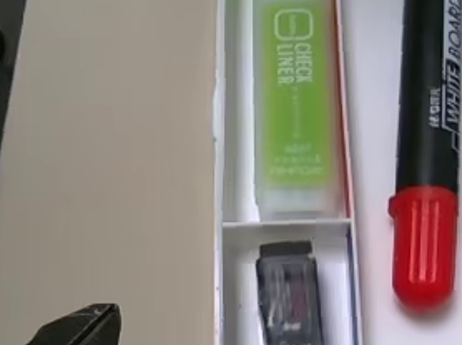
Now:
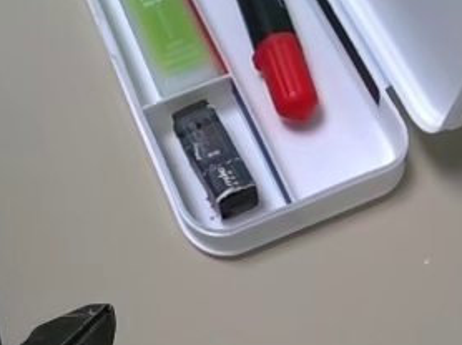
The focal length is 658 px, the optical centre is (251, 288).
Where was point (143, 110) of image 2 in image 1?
[224, 227]
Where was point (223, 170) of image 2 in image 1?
out of view
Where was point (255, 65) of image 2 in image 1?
[389, 212]
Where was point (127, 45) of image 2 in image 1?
[242, 121]
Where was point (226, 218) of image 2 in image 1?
out of view
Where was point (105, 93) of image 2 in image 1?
[193, 174]
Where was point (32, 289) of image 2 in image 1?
out of view
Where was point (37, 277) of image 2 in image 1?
out of view
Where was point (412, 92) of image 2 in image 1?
out of view
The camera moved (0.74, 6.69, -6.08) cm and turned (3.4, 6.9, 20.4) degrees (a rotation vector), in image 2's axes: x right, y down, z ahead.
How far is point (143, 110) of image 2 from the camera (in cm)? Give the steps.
Match in image 1: (224, 227)
Lens distortion: small
Corrected for the turn = (224, 227) rotated by (-3.4, -6.9, -20.4) degrees = (133, 292)
Shift in y = 292 - 110 = 182 px
Pixels from centre = 292 - 288 = 4 px
Depth = (focal length * move down - pixels from centre * move ahead) / shift = (658 * 6.69 - 4 * (-6.08)) / 182 = (4402.02 - (-24.32)) / 182 = 4426.34 / 182 = 24.3 cm
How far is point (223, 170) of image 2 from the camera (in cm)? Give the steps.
Match in image 1: out of view, so can't triangulate
Estimated depth: about 23.2 cm
